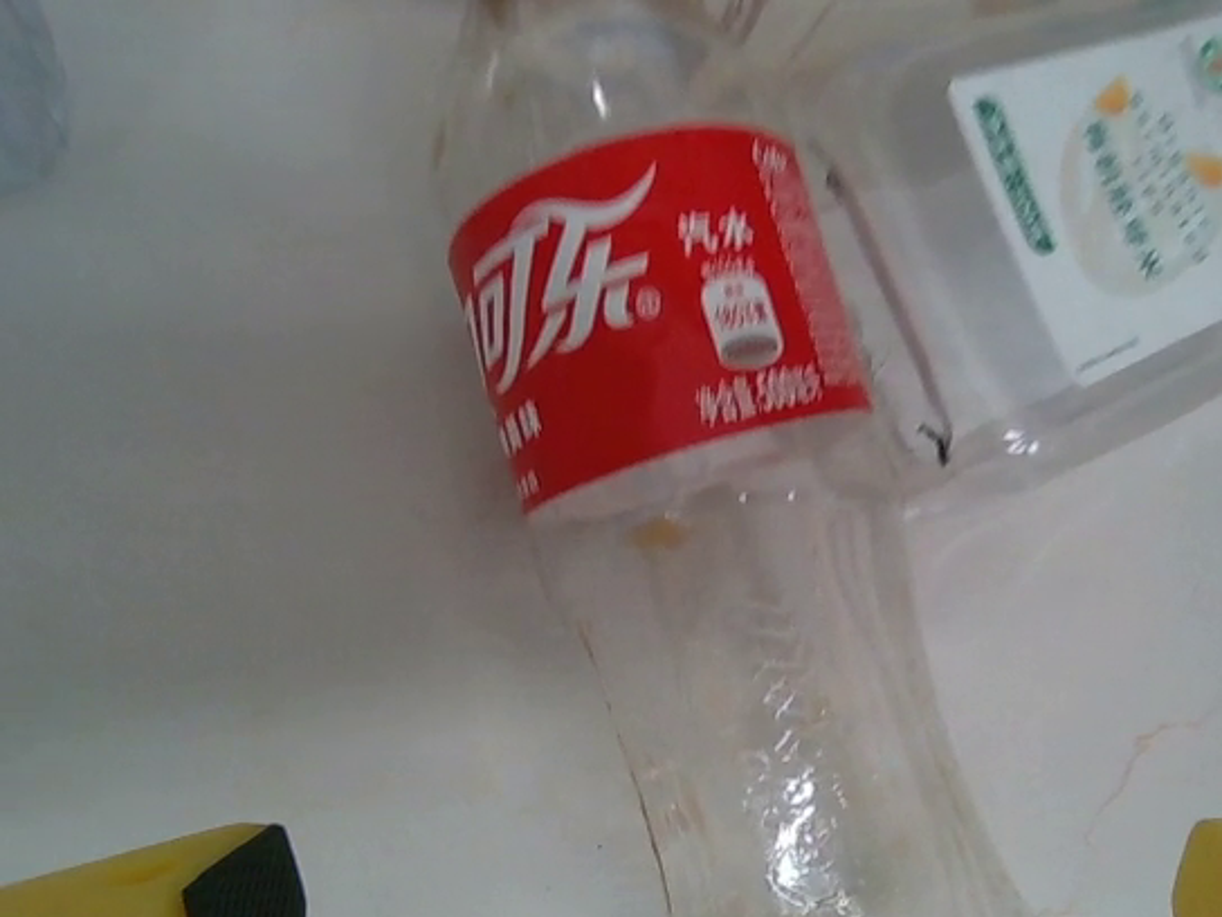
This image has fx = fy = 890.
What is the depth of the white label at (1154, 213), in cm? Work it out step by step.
Real span ≈ 5.9 cm
Opposite edges: (1087, 51), (1203, 329)
Span in pixels = √((1203 − 1087)² + (329 − 51)²) = 301 px
Distance = focal length × real span / span in pixels = 890 × 5.9 / 301 = 17.4 cm
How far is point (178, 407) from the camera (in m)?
0.151
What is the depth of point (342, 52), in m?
0.170
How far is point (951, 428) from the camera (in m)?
0.154
